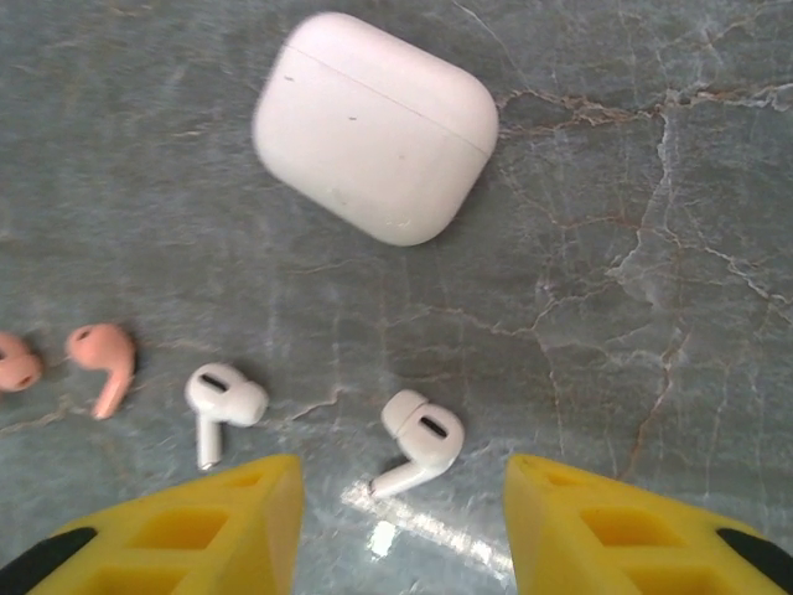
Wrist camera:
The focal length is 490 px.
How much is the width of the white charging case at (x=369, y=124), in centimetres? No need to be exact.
6 cm

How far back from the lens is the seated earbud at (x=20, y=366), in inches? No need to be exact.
7 in

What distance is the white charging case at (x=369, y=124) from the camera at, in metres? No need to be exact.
0.11 m

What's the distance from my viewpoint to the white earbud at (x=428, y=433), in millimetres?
119 mm

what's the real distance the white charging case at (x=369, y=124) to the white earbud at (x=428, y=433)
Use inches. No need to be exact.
3 in

